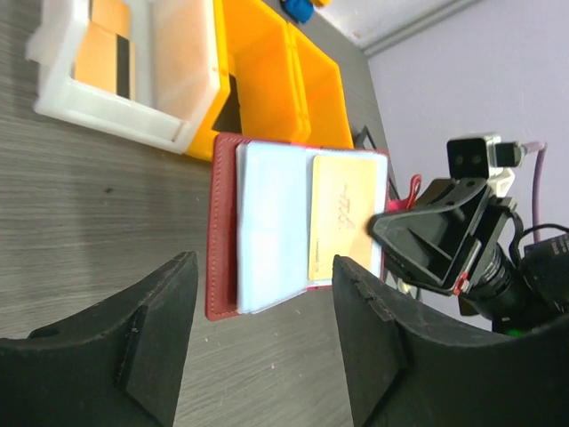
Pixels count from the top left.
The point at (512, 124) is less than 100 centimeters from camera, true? yes
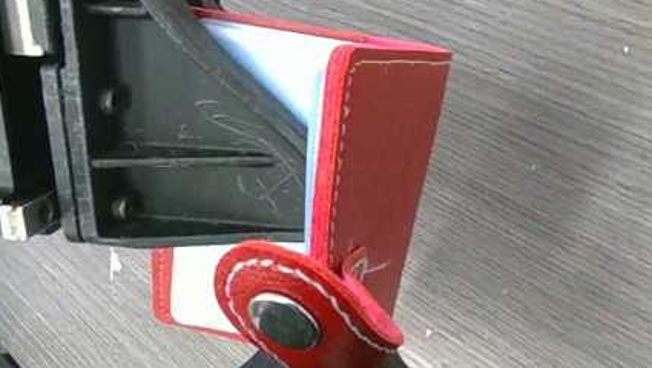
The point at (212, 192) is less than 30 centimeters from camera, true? yes
